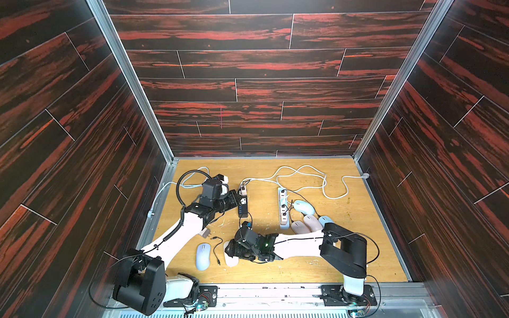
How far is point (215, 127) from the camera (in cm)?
106.5
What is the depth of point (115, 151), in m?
0.78
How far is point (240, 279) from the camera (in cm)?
79.8
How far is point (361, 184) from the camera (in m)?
1.11
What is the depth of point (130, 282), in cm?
43.5
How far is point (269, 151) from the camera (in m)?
1.22
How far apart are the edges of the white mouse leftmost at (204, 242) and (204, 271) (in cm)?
11.5
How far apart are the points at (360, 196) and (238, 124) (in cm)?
76.4
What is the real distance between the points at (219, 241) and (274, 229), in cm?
26.0
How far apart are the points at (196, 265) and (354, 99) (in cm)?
105.9
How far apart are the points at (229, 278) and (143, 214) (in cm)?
54.1
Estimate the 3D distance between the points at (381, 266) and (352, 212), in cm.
26.2
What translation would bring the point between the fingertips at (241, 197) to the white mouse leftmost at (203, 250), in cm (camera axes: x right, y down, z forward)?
-16.5, 22.5, -1.1
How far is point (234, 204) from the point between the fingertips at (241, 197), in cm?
10.8
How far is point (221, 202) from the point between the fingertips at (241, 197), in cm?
15.2
